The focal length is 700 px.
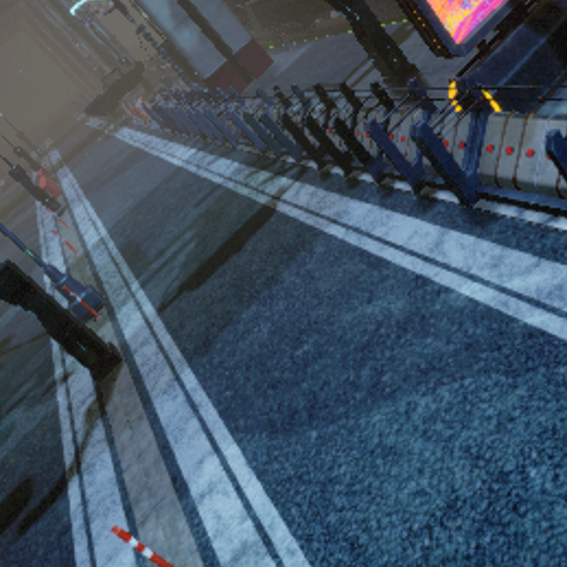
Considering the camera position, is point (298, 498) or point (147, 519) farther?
point (147, 519)

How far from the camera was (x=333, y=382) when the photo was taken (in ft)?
26.1

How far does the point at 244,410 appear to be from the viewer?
887 centimetres

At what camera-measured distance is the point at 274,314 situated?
10106 mm

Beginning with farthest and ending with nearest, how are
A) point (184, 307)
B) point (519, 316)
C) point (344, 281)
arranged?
1. point (184, 307)
2. point (344, 281)
3. point (519, 316)

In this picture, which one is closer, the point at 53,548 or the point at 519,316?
the point at 519,316

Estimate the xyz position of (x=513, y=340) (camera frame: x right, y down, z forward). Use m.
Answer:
(2.14, 0.50, 6.37)

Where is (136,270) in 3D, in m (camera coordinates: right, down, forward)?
(-3.14, -0.41, 16.31)

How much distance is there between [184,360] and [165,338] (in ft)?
4.23

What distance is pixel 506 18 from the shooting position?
29.2 feet

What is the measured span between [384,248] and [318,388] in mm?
2206

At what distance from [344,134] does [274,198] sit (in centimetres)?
352

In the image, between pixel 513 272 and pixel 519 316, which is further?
pixel 513 272

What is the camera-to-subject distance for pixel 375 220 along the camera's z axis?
10003 mm

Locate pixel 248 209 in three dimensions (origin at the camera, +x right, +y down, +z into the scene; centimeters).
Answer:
(-63, -156, 1419)

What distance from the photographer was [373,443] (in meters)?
6.80

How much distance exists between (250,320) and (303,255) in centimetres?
128

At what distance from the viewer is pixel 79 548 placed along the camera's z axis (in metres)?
9.29

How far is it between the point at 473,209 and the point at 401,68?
224 inches

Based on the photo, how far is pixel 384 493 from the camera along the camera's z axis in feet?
20.6

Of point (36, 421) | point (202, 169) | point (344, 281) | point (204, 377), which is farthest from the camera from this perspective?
point (202, 169)

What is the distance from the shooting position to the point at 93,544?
9.15 m

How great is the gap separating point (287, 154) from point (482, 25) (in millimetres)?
6700
